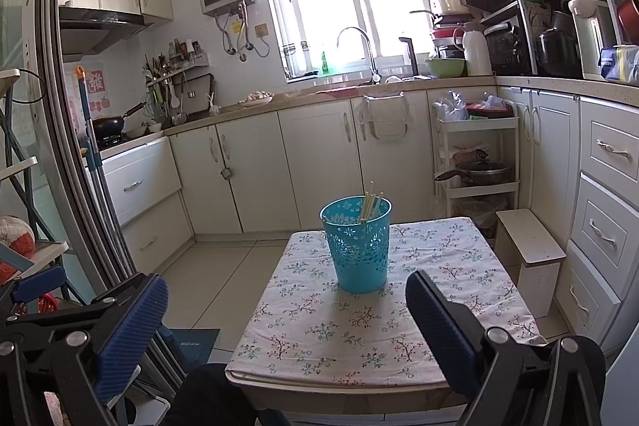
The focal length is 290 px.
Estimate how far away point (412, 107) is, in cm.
122.2
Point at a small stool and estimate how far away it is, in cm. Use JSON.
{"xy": [524, 244], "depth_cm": 71.7}
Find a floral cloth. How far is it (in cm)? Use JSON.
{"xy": [312, 332], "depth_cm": 45.7}
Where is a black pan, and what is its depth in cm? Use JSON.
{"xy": [110, 125], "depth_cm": 148.5}
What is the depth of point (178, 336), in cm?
103.9
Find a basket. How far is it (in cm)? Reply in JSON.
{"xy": [357, 246], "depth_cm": 48.6}
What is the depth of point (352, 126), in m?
1.342
